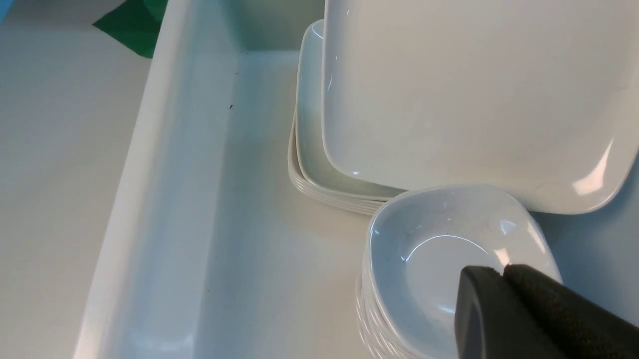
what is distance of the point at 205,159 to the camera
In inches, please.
17.9 inches
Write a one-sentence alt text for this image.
Dark gripper fingers reach toward stacked white dishes inside a pale, straight-sided container.
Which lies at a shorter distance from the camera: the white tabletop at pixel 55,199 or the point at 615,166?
the point at 615,166
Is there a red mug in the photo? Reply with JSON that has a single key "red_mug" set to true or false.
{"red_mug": false}
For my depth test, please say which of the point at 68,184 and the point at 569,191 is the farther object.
the point at 68,184
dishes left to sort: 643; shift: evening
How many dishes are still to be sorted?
643 dishes
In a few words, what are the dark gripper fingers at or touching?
the small round white dishes
